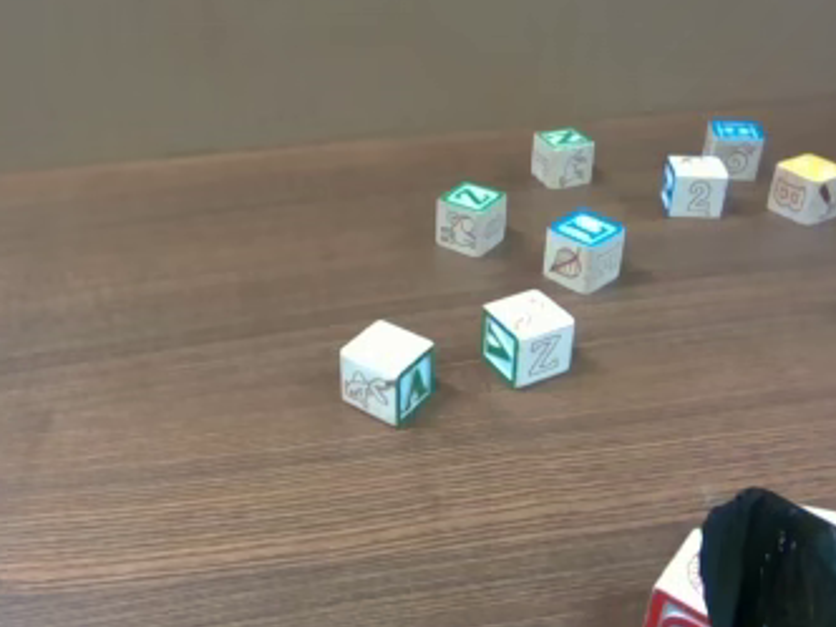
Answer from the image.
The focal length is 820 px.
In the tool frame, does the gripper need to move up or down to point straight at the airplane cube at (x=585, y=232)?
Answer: down
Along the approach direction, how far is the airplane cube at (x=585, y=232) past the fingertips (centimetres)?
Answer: approx. 31.7 cm
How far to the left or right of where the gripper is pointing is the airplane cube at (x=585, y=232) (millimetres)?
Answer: 132 mm to the right
